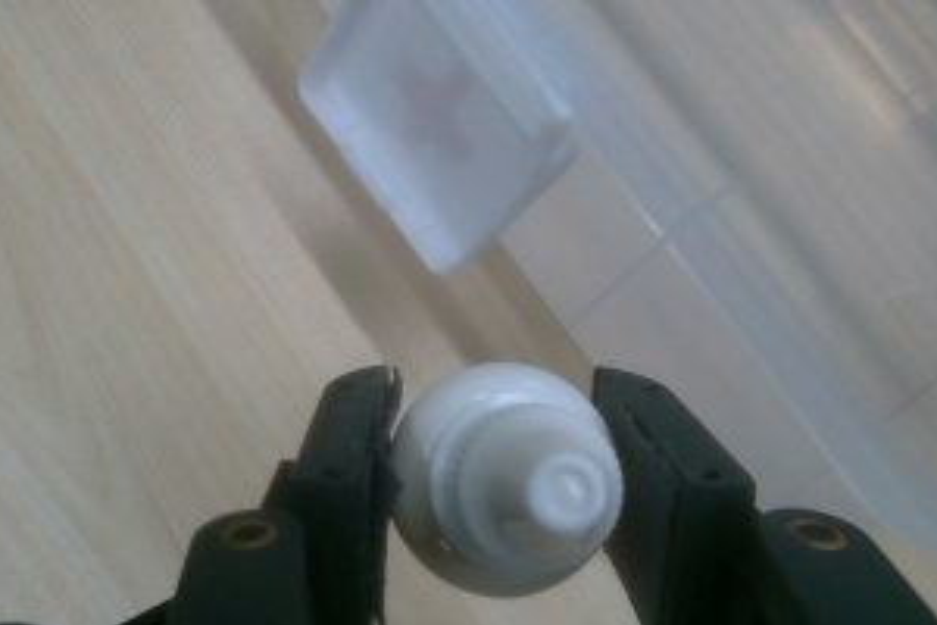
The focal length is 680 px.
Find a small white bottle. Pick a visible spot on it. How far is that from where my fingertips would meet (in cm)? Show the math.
Where the fingertips would meet: pixel (479, 427), depth ≈ 11.2 cm
Small white bottle: pixel (504, 457), depth ≈ 7.5 cm
Forward = object depth − fingertip depth = 7.5 − 11.2 = -3.7 cm
Right of the fingertips ≈ 0.0 cm
Down from the fingertips ≈ 0.1 cm
Straight-line distance = √(forward² + right² + down²) = √((-3.7)² + 0.0² + 0.1²) = 3.7 cm
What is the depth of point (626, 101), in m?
0.245
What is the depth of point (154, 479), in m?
0.209
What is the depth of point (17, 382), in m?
0.210
